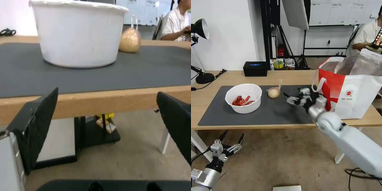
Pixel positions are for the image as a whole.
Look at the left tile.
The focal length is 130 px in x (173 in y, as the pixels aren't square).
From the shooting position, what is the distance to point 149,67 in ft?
1.078

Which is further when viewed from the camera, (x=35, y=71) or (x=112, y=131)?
(x=112, y=131)

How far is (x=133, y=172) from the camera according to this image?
104.2cm

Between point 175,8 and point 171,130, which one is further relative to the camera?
point 175,8

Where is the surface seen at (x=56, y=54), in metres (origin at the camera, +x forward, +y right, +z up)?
(0.271, -0.081, 0.064)

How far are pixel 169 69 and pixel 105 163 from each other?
91.4 centimetres

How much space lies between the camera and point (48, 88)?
0.683 feet

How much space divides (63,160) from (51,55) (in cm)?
93.9

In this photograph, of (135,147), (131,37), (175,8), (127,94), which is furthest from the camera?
(175,8)

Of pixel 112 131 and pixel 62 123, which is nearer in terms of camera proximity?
pixel 62 123

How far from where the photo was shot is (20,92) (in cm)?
19.5

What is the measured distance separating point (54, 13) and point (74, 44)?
0.174 feet

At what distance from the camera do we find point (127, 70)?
0.297 metres

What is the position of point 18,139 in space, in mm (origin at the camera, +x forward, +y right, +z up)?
(74, -44, -19)

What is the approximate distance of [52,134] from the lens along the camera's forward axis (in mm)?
1001

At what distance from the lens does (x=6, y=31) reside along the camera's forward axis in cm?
66.6

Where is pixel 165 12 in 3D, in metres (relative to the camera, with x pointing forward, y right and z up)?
(2.999, 1.647, 1.465)

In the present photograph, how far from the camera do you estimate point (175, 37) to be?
1.827m

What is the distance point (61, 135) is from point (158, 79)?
885 mm

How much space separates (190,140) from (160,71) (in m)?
0.249

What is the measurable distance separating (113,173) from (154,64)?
859 mm

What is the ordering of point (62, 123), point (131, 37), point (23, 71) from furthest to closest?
point (62, 123) → point (131, 37) → point (23, 71)

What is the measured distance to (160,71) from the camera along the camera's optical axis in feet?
1.005
